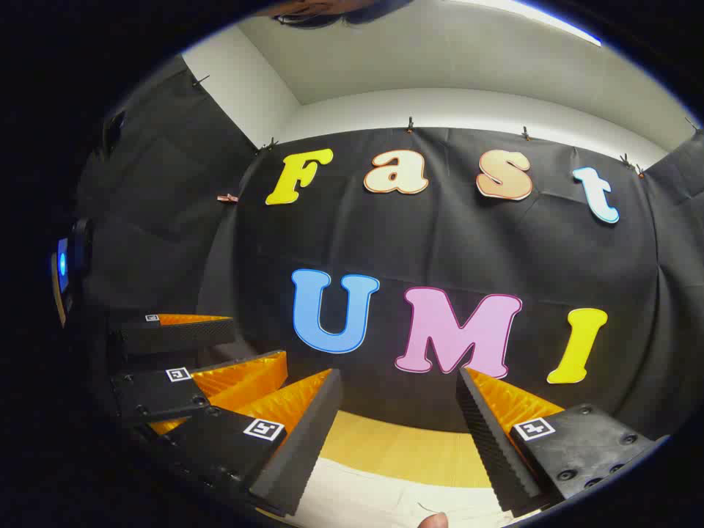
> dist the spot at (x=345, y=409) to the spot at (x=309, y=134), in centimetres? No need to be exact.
169cm
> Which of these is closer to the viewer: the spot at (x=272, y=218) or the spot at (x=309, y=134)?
The spot at (x=272, y=218)
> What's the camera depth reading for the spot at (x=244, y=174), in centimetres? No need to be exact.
99cm
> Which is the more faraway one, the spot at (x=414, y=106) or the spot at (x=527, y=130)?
The spot at (x=414, y=106)
